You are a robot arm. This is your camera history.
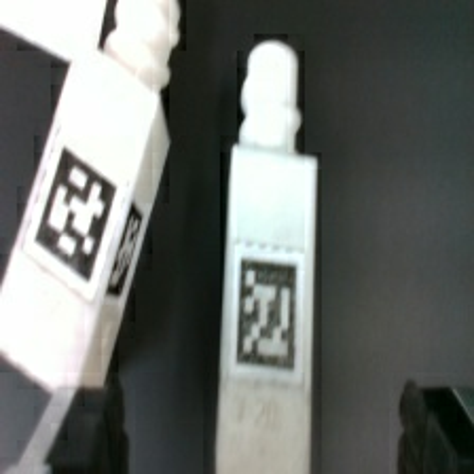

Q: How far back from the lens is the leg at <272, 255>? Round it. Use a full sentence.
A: Relative to the camera, the leg at <272, 255> sits at a depth of 11 cm.
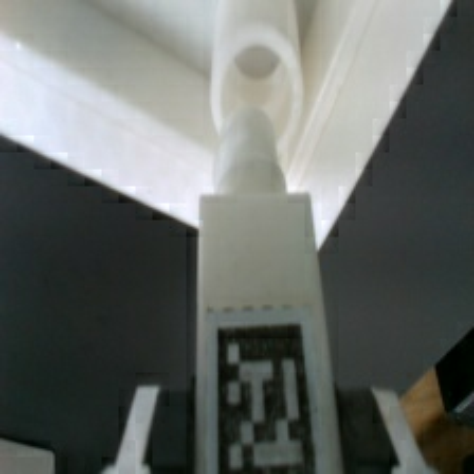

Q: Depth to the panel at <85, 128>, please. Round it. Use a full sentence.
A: In this image, the depth of the panel at <85, 128> is roughly 12 cm.
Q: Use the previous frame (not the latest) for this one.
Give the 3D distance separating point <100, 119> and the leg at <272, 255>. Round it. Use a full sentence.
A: The 3D distance between point <100, 119> and the leg at <272, 255> comes to 6 cm.
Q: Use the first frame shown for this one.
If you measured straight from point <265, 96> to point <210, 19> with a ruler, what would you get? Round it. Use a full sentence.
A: distance from point <265, 96> to point <210, 19> is roughly 4 cm
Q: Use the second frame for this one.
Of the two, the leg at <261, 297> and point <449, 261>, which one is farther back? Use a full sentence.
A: Of the leg at <261, 297> and point <449, 261>, the one sitting further away is point <449, 261>.
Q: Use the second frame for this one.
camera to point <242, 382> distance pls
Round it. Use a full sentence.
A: Point <242, 382> lies at roughly 7 cm from the camera.
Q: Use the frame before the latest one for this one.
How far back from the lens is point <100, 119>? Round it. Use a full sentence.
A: From where the picture was taken, point <100, 119> is about 11 cm away.
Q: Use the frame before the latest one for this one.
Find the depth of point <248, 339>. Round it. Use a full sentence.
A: Looking through the camera, point <248, 339> is about 11 cm away.
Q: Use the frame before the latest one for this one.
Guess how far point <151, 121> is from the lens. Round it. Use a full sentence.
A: Point <151, 121> has a depth from the camera of 11 cm.
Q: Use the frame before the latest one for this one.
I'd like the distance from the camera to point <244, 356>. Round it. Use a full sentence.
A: The distance between the camera and point <244, 356> comes out to 11 cm.
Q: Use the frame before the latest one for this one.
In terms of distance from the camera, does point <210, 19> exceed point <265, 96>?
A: yes
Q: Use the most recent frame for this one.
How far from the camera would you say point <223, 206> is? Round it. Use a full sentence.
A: From where the picture was taken, point <223, 206> is about 8 cm away.
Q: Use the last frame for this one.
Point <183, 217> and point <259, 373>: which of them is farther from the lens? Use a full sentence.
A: When point <183, 217> and point <259, 373> are compared by camera distance, the farther is point <183, 217>.
